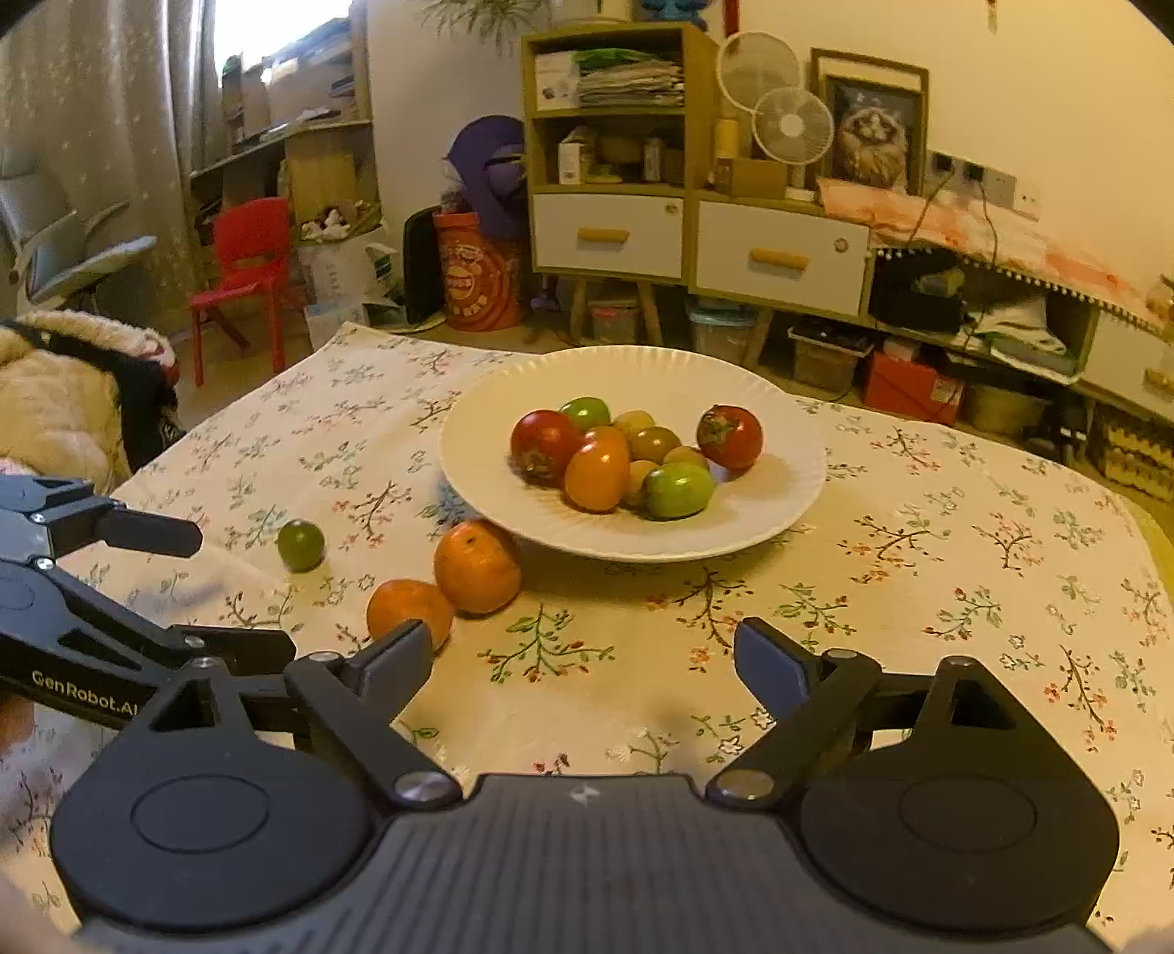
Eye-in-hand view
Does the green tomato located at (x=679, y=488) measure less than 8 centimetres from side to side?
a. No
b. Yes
b.
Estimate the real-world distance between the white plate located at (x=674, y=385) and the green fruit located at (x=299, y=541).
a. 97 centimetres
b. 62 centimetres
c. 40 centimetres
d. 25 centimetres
d.
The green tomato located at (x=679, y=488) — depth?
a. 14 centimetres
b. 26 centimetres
b.
